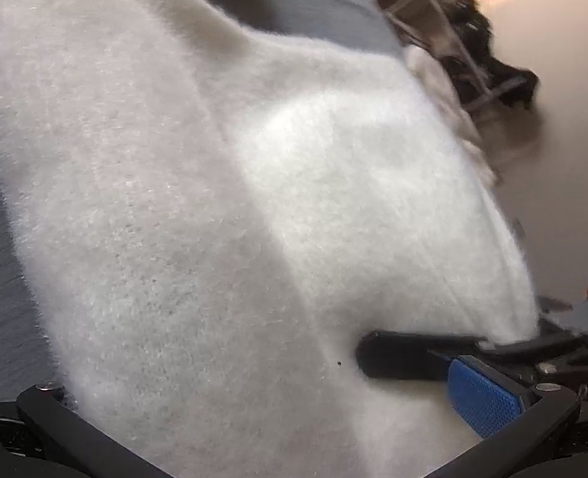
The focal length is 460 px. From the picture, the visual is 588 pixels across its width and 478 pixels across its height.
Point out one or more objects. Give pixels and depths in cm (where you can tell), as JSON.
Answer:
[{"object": "rack", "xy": [470, 57], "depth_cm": 144.0}, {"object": "fluffy white garment", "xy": [187, 189]}]

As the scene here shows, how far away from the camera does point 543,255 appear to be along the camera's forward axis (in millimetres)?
1624

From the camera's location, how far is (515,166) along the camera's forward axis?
161.3 cm

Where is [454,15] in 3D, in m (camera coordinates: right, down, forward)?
(0.566, -0.792, 1.421)

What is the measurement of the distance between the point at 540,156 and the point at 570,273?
0.475 metres

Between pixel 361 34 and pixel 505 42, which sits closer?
pixel 361 34

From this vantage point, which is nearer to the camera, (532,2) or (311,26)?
(311,26)

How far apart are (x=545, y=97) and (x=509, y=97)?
20.5 cm

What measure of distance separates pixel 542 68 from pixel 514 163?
39.1 cm

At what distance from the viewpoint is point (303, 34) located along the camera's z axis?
50.8 centimetres

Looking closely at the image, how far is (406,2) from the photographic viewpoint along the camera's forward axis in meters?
1.531

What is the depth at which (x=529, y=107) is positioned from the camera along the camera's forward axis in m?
1.426

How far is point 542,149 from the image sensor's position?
1533 mm

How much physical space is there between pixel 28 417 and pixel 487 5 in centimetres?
188.0

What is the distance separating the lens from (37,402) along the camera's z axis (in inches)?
3.27

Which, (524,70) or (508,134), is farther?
(508,134)

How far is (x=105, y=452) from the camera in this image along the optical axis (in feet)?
0.234

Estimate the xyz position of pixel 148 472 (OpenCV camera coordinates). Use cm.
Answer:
(-2.5, 3.9, 6.8)
